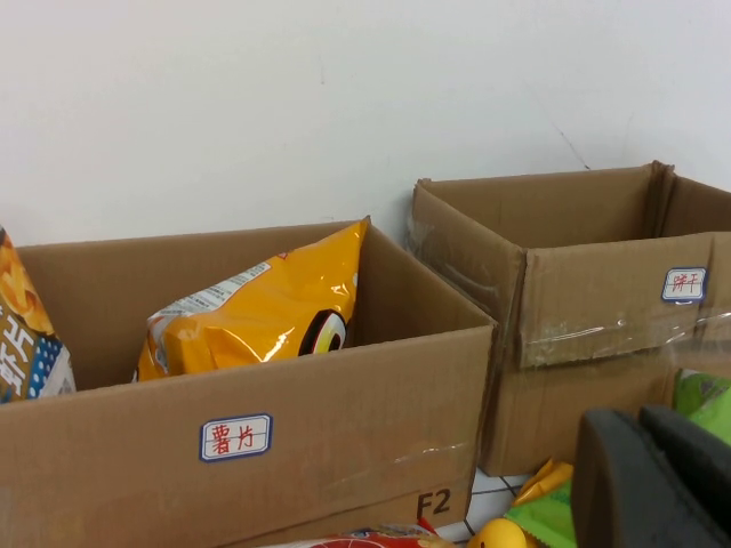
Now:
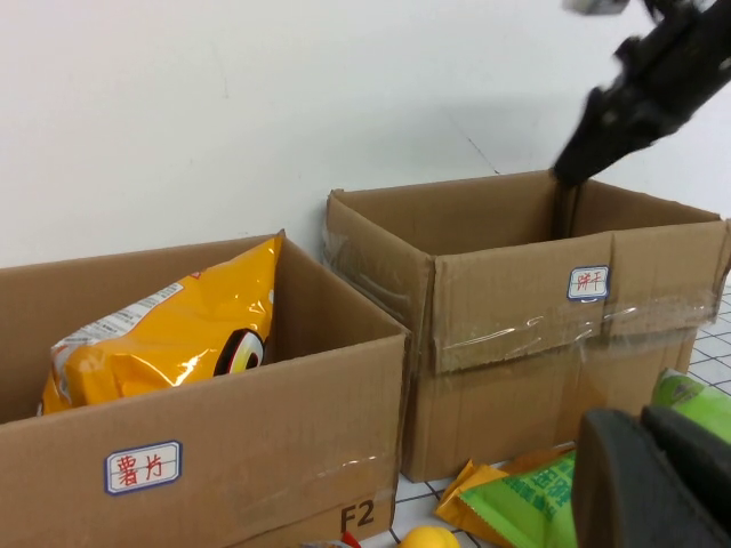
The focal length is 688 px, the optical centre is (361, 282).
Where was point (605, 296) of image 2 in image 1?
[701, 299]
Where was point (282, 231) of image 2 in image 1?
[368, 217]
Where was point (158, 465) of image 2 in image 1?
[249, 436]
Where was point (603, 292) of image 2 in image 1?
[699, 295]
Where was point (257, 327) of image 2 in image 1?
[341, 308]
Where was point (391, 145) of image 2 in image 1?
[481, 135]
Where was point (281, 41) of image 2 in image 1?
[379, 28]
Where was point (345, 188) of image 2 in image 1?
[432, 178]
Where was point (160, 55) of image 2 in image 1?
[262, 39]
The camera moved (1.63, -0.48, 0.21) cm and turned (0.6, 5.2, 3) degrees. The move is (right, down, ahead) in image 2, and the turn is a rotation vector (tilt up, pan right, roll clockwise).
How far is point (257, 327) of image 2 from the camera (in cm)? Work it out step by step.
Match in image 1: (341, 308)
Lens distortion: small
With the camera's turn undone = (341, 308) rotated by (-0.6, -5.2, -3) degrees = (280, 318)
Disparity in x = 280 - 257 = 23 px
Pixels from centre = 280 - 361 = -81 px
Depth = (focal length * move right - pixels from centre * move ahead) / disparity = (688 * 1.63 - (-81) * 0.21) / 23 = (1121.44 - (-17.01)) / 23 = 1138.45 / 23 = 49.5 cm
